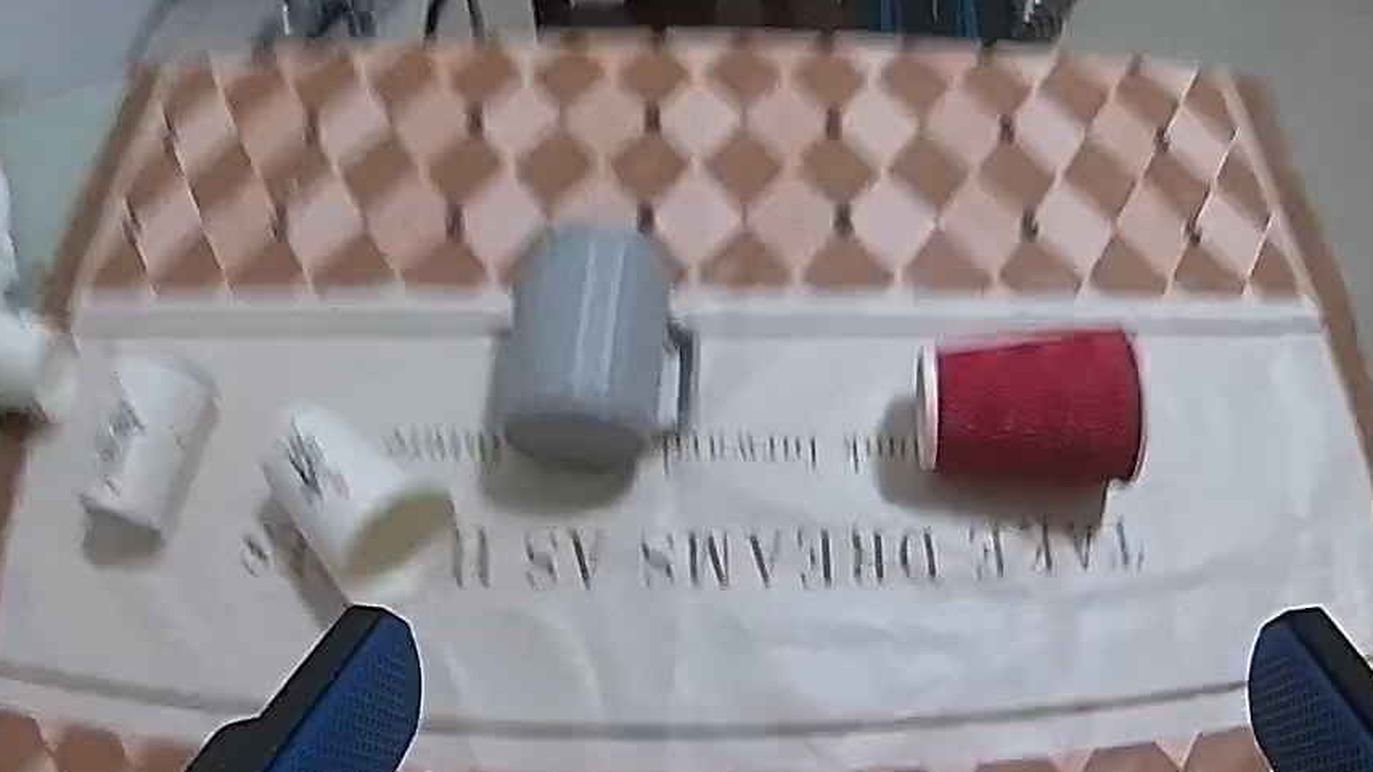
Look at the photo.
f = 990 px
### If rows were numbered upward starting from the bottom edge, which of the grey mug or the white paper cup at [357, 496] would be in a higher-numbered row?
The grey mug.

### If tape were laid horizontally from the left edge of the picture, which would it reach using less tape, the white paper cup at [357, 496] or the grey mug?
The white paper cup.

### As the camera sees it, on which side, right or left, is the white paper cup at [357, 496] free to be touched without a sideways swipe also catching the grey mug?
Left.

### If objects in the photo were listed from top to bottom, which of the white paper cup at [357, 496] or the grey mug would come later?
The white paper cup.

